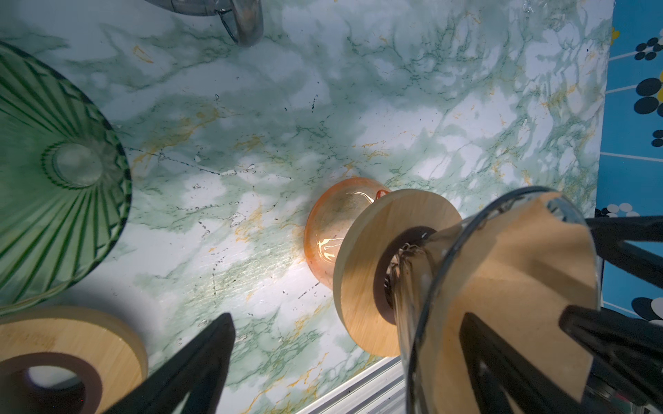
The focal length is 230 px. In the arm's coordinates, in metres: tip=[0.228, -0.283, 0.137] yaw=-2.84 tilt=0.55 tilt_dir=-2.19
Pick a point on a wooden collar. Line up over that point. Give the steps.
Wooden collar: at (366, 258)
Where the gripper would land: (281, 233)
Offset right in the picture ≈ 0.027 m
Offset up in the picture ≈ 0.012 m, ignoring height (the point only appears below the landing spot because of the viewpoint)
Picture right, in the arm's axes = (cos(yaw), sin(yaw)) = (cos(-2.84), sin(-2.84)) = (-0.955, -0.297)
Picture up, in the arm's axes = (-sin(yaw), cos(yaw)) = (0.297, -0.955)
Move = offset right × picture right + offset up × picture up = 0.027 × (-0.955, -0.297) + 0.012 × (0.297, -0.955) = (-0.022, -0.019) m
New position = tip + move = (0.228, -0.283) + (-0.022, -0.019) = (0.206, -0.302) m
Distance to move = √((-0.022)² + (-0.019)²) = 0.029 m
Lined up to begin with (within 0.02 m)? 0.029 ≥ 0.02, so no
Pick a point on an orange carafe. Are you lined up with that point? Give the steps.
Orange carafe: at (330, 229)
Where the gripper would land: (281, 233)
Offset right in the picture ≈ 0.046 m
Offset up in the picture ≈ -0.002 m
Picture right, in the arm's axes = (cos(yaw), sin(yaw)) = (cos(-2.84), sin(-2.84)) = (-0.955, -0.297)
Picture up, in the arm's axes = (-sin(yaw), cos(yaw)) = (0.297, -0.955)
Move = offset right × picture right + offset up × picture up = 0.046 × (-0.955, -0.297) + (-0.002) × (0.297, -0.955) = (-0.045, -0.012) m
New position = tip + move = (0.228, -0.283) + (-0.045, -0.012) = (0.183, -0.295) m
Distance to move = √((-0.045)² + (-0.012)²) = 0.047 m
Lined up (within 0.02 m)? 0.047 ≥ 0.02, so no
